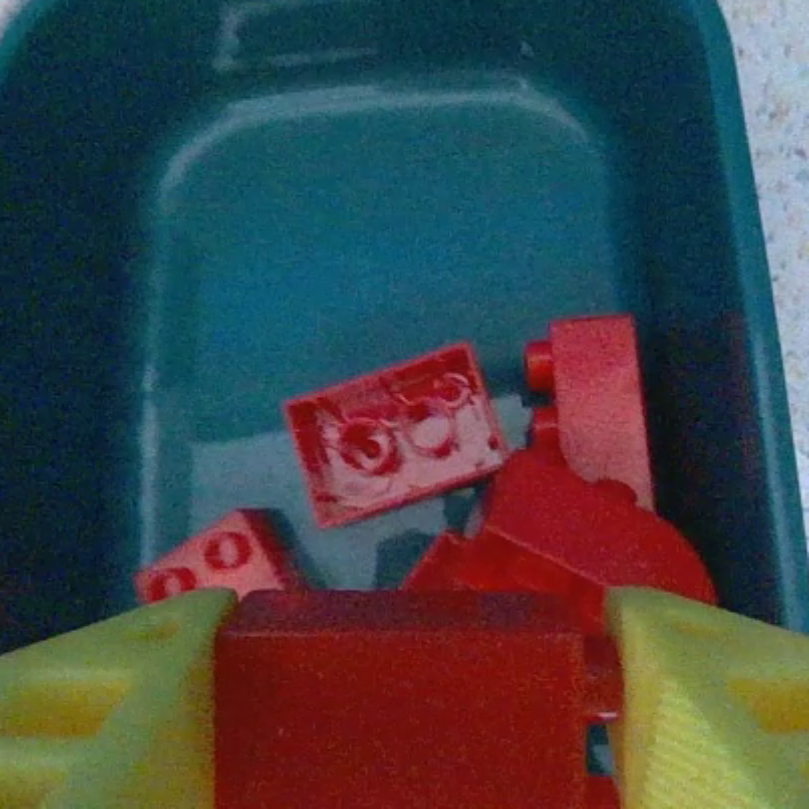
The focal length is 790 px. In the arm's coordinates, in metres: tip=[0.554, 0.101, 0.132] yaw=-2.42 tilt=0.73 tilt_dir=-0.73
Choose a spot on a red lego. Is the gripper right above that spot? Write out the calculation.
Red lego: at (402, 691)
Spot straight below the gripper: (420, 627)
Error right in the image ≈ 0.000 m
Error up in the image ≈ -0.005 m
Image right, in the arm's axes = (cos(yaw), sin(yaw)) = (cos(-2.42), sin(-2.42)) = (-0.751, -0.661)
Image up, in the arm's axes = (-sin(yaw), cos(yaw)) = (0.661, -0.751)
Move = error right × image right + error up × image up = 0.000 × (-0.751, -0.661) + (-0.005) × (0.661, -0.751) = (-0.003, 0.004) m
Target = tip + move = (0.554, 0.101) + (-0.003, 0.004) = (0.551, 0.105) m
Distance to move = √((-0.003)² + 0.004²) = 0.005 m
Lined up (within 0.02 m)? 0.005 < 0.02, so yes
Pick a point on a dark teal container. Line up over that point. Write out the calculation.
Dark teal container: at (368, 87)
Spot straight below the gripper: (420, 627)
Error right in the image ≈ -0.024 m
Error up in the image ≈ 0.138 m
Image right, in the arm's axes = (cos(yaw), sin(yaw)) = (cos(-2.42), sin(-2.42)) = (-0.751, -0.661)
Image up, in the arm's axes = (-sin(yaw), cos(yaw)) = (0.661, -0.751)
Move = error right × image right + error up × image up = -0.024 × (-0.751, -0.661) + 0.138 × (0.661, -0.751) = (0.109, -0.088) m
Target = tip + move = (0.554, 0.101) + (0.109, -0.088) = (0.663, 0.013) m
Distance to move = √(0.109² + (-0.088)²) = 0.140 m
Already lined up (within 0.02 m)? 0.140 ≥ 0.02, so no
